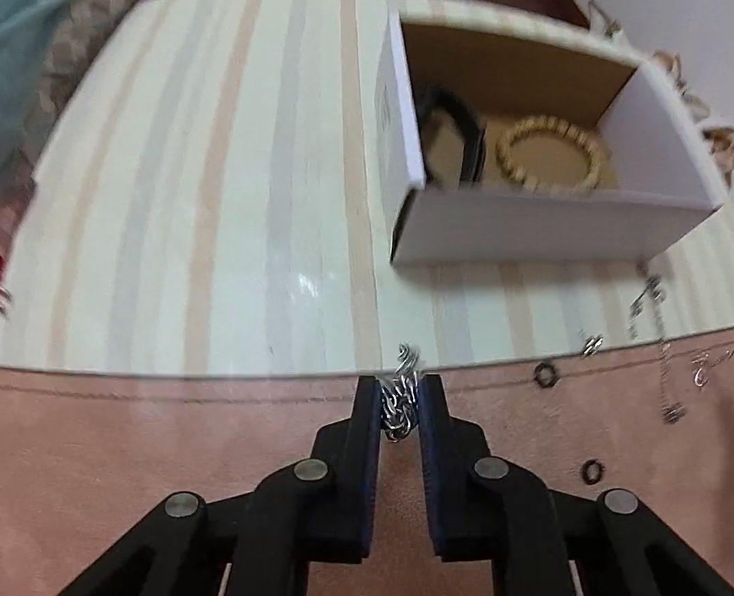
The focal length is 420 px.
Along the camera's viewing axis, the surface at (58, 371) is 0.18 m out.
Along the camera's viewing axis, the surface at (437, 29) is 0.20 m out.
Along the camera's viewing axis, the surface at (612, 226) is 0.19 m out.
Along the camera's viewing axis, the surface at (338, 448) is 0.09 m out.
Along the camera's viewing axis, the surface at (592, 306) is 0.22 m out.
